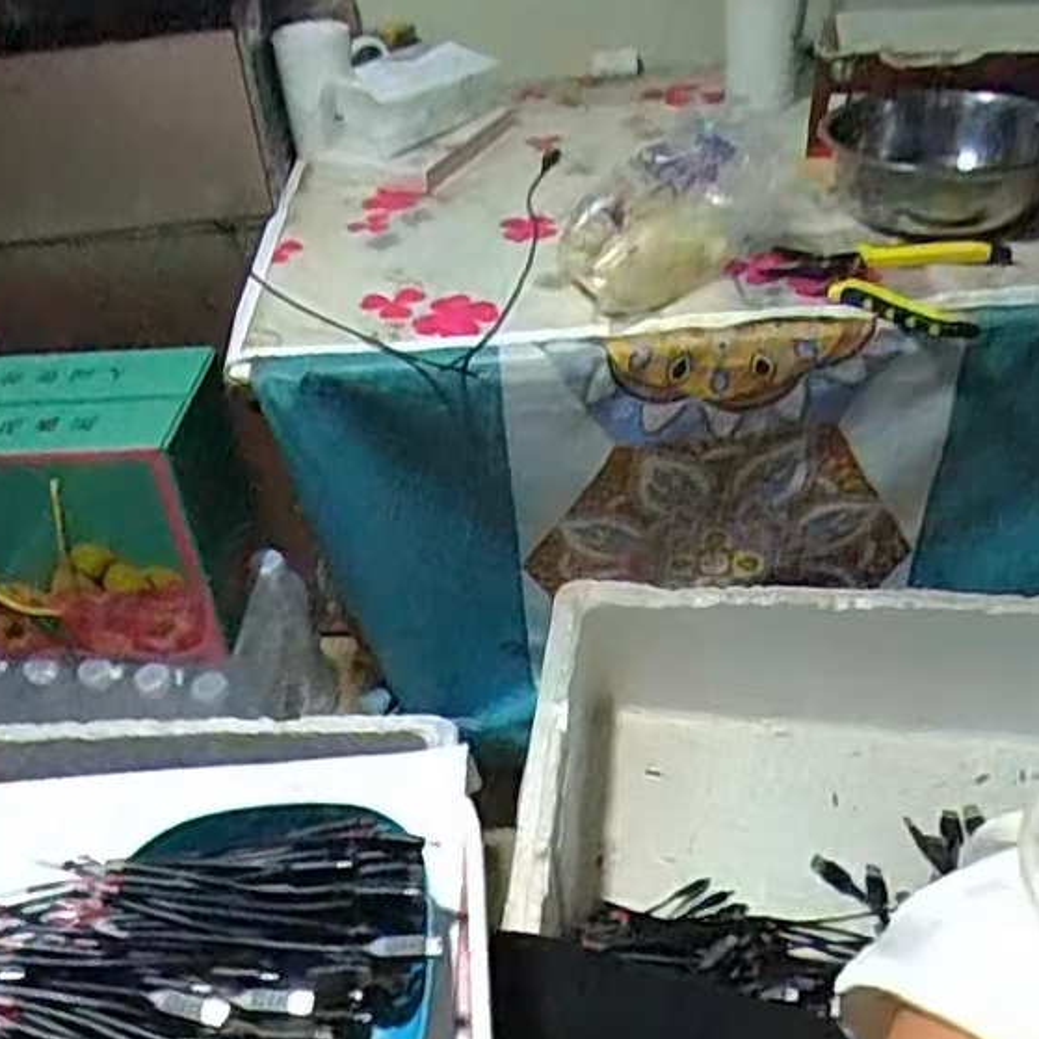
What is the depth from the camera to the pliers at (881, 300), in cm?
78.3
